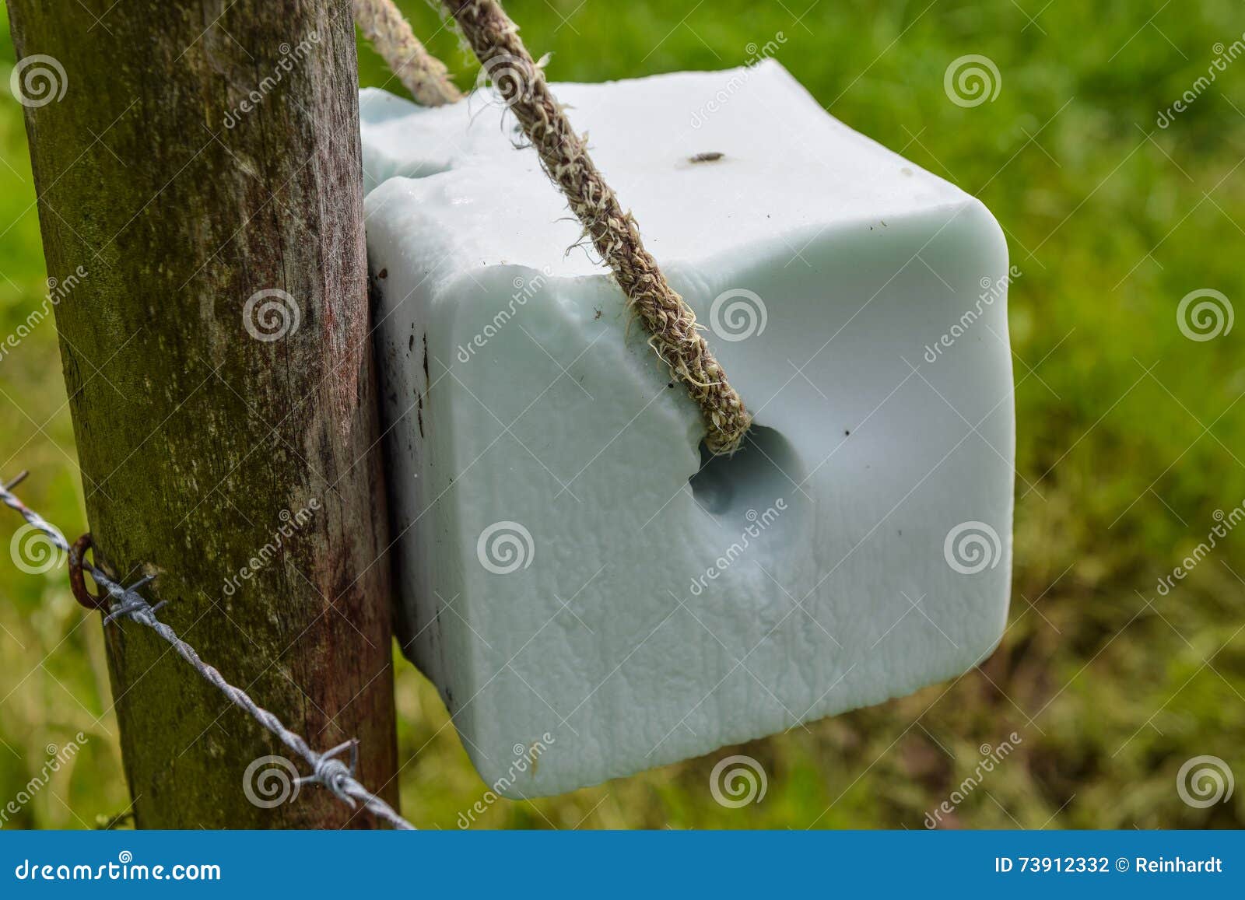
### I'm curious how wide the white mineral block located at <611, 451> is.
About 7.7 inches

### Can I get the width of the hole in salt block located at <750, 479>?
About 1.4 inches

